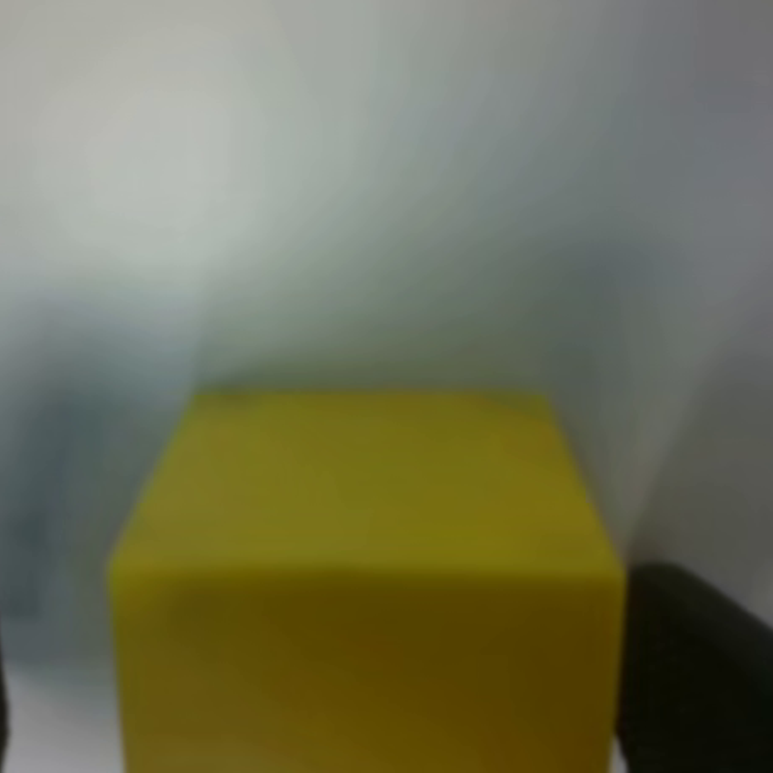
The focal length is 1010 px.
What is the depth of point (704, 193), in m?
0.104
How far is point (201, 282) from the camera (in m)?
0.114
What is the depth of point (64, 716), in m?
0.134
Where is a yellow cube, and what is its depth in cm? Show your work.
Pixel: (363, 572)
Edge pixels: (110, 582), (623, 582)
Size in pixels = 623 - 110 = 513 px
Physical size ≈ 4.3 cm
Distance = focal length × physical size / size in pixels = 1010 × 4.3 / 513 = 8.5 cm
